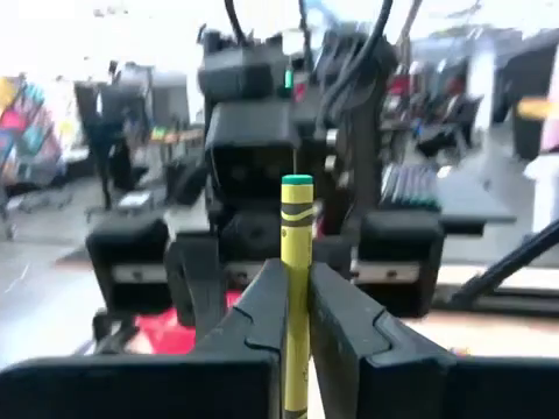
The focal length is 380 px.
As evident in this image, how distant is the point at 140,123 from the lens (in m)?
4.32

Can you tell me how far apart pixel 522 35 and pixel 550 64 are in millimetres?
511

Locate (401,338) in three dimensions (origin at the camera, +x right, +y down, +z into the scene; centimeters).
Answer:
(2.1, 2.2, 6.5)

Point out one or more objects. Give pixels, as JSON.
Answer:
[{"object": "yellow crayon", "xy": [295, 278]}]

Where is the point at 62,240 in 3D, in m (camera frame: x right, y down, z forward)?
(-2.169, 0.307, 3.654)

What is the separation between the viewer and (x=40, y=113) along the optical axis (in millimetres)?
4887

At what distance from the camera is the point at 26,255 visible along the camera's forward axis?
3.34m

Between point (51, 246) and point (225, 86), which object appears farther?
point (51, 246)

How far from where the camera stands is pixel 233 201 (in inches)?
8.22

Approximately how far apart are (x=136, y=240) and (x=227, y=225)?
48 millimetres

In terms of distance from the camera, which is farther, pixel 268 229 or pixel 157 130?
pixel 157 130

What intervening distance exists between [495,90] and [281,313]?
5.24m

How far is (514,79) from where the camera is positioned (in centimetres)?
429.6

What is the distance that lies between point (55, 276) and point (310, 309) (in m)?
3.34

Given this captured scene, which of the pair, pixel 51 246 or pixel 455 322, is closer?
pixel 455 322

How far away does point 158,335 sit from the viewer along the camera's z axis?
523 millimetres

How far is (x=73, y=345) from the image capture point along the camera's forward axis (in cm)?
200.6

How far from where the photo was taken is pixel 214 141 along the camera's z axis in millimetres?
187
